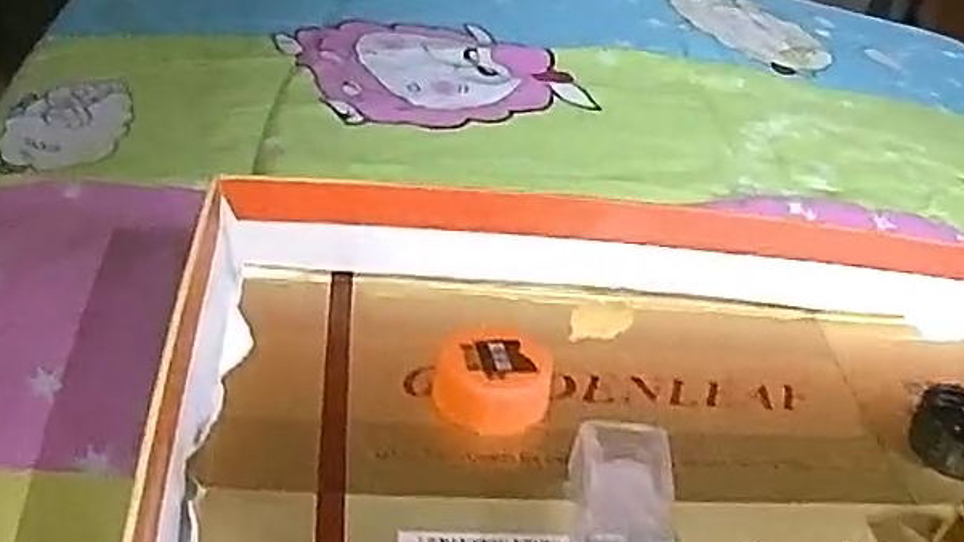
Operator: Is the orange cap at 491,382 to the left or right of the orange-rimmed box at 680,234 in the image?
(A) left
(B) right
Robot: A
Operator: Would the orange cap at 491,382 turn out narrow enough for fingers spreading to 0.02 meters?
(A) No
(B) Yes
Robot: A
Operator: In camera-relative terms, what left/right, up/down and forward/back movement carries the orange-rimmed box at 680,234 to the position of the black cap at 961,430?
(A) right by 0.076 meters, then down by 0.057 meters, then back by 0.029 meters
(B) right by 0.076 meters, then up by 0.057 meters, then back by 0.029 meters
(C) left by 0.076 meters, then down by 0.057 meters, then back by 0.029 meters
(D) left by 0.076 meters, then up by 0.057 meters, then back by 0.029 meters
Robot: A
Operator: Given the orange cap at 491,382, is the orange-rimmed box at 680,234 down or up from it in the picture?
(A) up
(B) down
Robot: A
